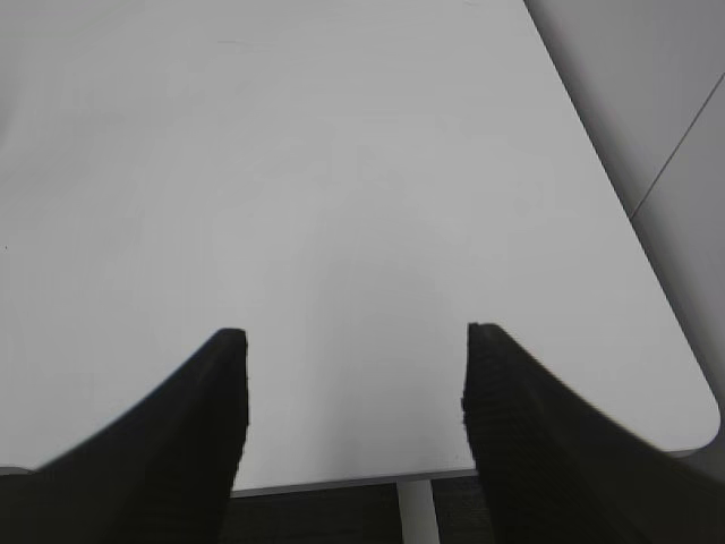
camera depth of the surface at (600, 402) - 37cm
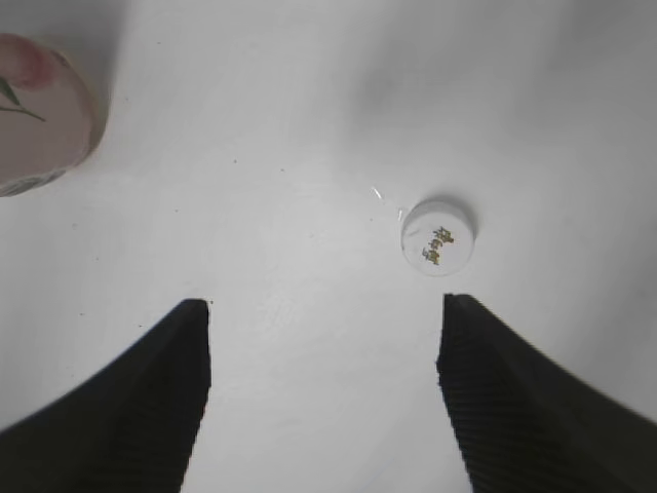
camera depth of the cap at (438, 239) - 20cm
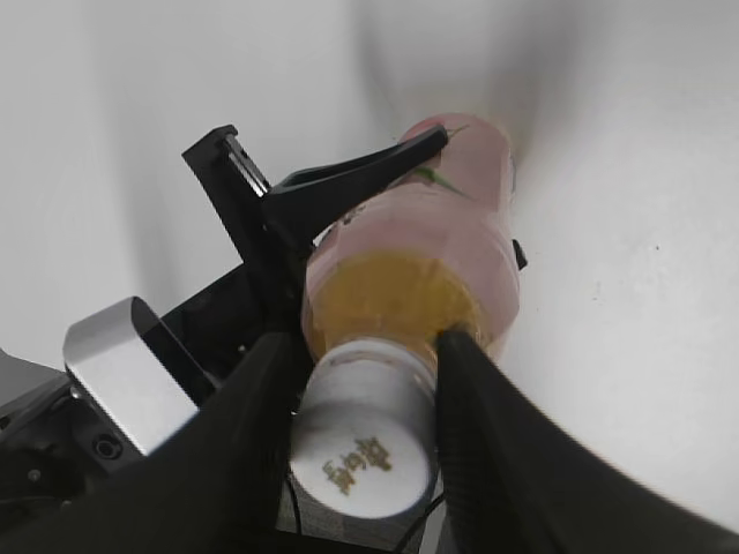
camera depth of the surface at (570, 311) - 33cm
